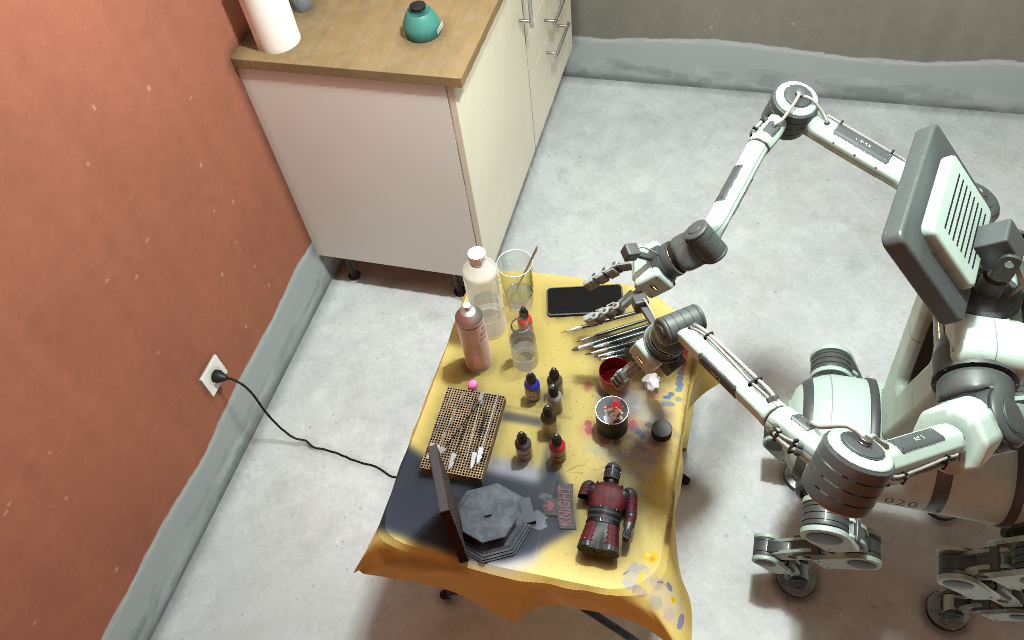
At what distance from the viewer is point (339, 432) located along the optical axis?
2358 mm

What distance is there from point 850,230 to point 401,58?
5.212 feet

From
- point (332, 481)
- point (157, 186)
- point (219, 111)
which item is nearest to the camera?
point (157, 186)

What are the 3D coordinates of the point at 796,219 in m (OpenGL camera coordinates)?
(0.955, 0.337, -2.687)

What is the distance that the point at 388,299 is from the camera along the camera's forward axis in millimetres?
2647

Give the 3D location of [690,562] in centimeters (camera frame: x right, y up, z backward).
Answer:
(45.3, -61.5, -203.0)

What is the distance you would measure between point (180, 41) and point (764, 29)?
6.622 feet

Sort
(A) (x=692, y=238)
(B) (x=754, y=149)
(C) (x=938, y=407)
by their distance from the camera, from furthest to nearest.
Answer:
(B) (x=754, y=149), (A) (x=692, y=238), (C) (x=938, y=407)

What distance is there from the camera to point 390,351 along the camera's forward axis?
2.518 m

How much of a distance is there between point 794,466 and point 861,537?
0.619ft

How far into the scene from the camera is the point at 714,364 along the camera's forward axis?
111.5 centimetres

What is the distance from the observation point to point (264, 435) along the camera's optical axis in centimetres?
237.7

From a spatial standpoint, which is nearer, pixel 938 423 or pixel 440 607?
pixel 938 423

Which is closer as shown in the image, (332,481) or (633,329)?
(633,329)

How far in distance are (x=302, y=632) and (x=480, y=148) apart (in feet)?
4.391

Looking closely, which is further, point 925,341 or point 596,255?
point 596,255

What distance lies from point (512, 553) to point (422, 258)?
1.264m

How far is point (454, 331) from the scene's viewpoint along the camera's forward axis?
66.39 inches

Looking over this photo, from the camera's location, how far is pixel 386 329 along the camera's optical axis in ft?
8.440

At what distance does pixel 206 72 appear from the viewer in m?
1.918

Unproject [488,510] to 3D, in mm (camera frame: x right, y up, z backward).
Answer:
(-41, -330, -1386)

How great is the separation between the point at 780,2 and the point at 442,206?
148.1cm

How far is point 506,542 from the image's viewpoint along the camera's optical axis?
1377 mm
